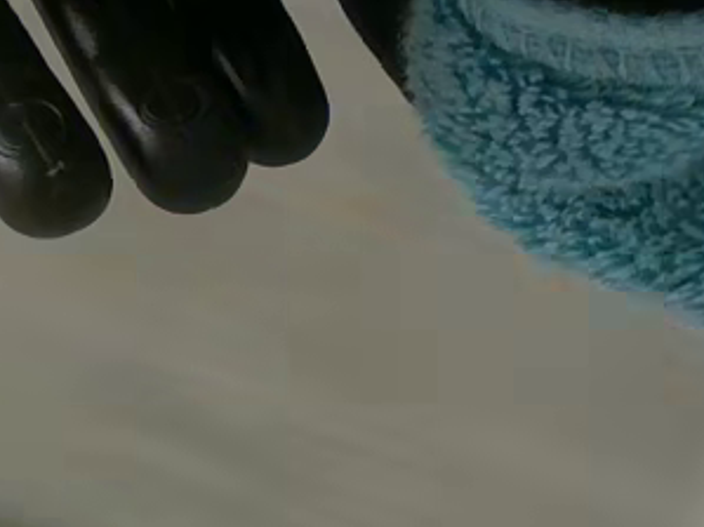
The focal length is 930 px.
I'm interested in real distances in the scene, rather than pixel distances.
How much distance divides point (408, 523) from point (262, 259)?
194 millimetres

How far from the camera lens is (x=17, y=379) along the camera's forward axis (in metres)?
0.564

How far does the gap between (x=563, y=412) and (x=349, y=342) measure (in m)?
0.142

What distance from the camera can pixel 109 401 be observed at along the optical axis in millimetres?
570

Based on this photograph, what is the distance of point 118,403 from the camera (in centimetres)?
57.0

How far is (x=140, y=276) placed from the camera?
55.7 cm

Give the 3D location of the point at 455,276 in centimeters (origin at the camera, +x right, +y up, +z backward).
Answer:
(6.2, -0.7, -57.0)

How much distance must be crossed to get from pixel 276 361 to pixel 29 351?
0.153 meters

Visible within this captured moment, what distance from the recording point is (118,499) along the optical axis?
0.582m

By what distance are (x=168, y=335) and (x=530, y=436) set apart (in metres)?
0.235

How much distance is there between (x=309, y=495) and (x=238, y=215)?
184 mm

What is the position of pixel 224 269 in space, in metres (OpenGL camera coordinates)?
(-0.078, -0.003, -0.559)

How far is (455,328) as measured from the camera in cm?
57.6

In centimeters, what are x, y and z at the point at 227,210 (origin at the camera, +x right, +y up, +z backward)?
(-7.6, 3.2, -55.3)

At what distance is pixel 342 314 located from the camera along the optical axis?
22.41 inches

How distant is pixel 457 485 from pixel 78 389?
9.65 inches

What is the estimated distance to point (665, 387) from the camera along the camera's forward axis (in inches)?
23.30

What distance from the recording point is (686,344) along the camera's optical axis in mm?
586
